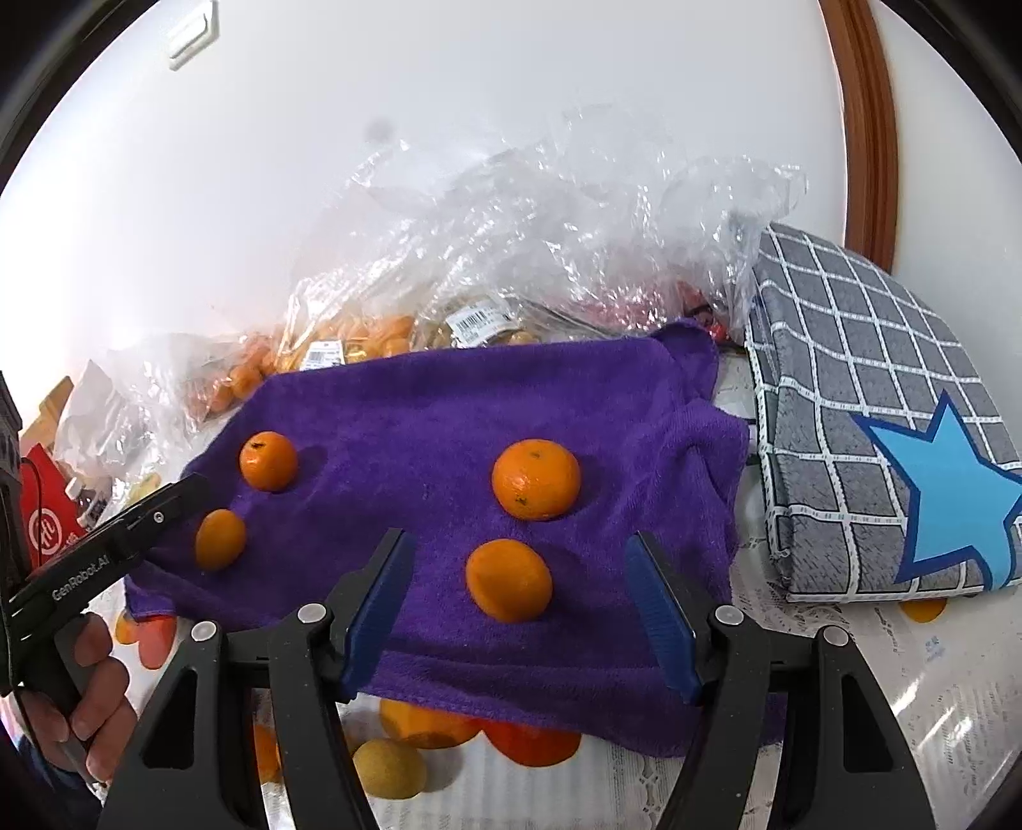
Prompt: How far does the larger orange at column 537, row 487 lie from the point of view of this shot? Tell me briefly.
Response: Approximately 17.5 cm.

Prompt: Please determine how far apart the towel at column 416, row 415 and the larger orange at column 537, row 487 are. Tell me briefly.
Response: 13.5 cm

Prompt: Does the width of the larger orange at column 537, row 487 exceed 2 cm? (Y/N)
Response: Y

